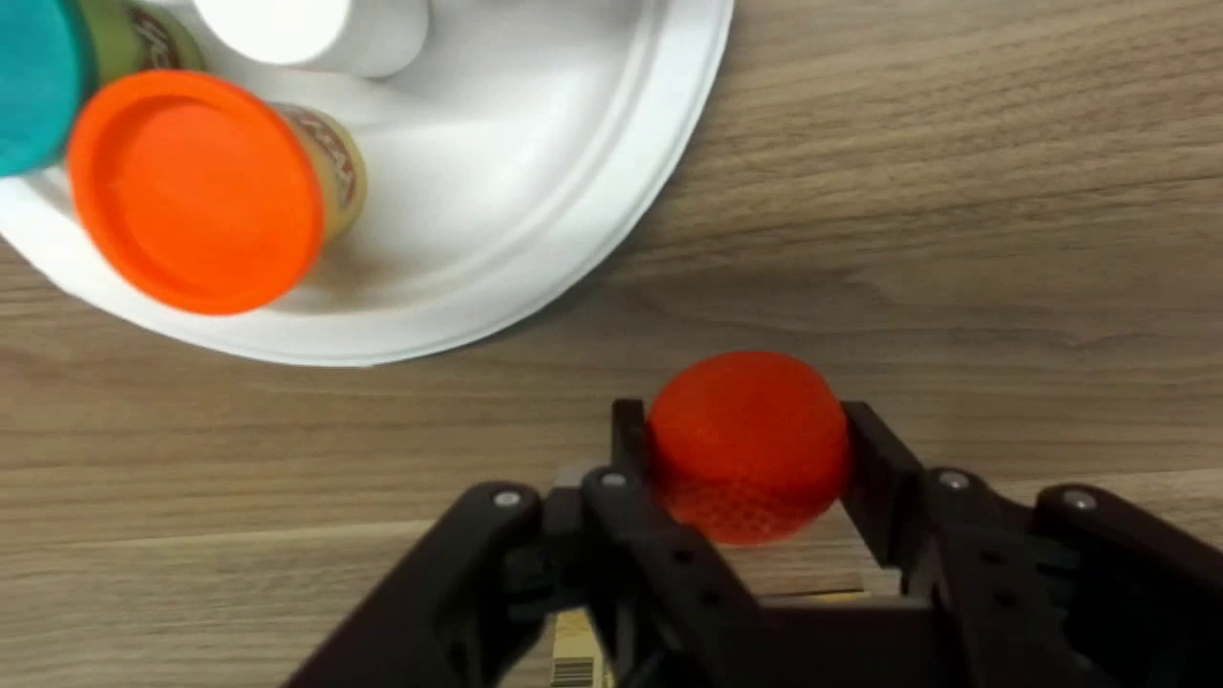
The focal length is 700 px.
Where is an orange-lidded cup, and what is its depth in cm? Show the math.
Position in the image: (218, 175)
Edge pixels: (172, 306), (243, 91)
Size in the image = sqrt((243 - 172)**2 + (306 - 91)**2) = 226 px
True size ~ 5.0 cm
Depth = focal length * true size / size in the image = 700 * 5.0 / 226 = 15.5 cm
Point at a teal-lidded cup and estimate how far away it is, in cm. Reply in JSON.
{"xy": [78, 44], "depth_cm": 14.0}
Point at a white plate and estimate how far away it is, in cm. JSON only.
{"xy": [524, 132], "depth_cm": 19.3}
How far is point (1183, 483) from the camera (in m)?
0.233
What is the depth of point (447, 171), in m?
0.198
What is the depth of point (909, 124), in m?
0.194
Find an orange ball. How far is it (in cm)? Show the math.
Position in the image: (749, 428)
Edge pixels: (741, 351), (759, 543)
Size in the image = sqrt((759 - 741)**2 + (543 - 351)**2) = 193 px
True size ~ 4.1 cm
Depth = focal length * true size / size in the image = 700 * 4.1 / 193 = 14.9 cm
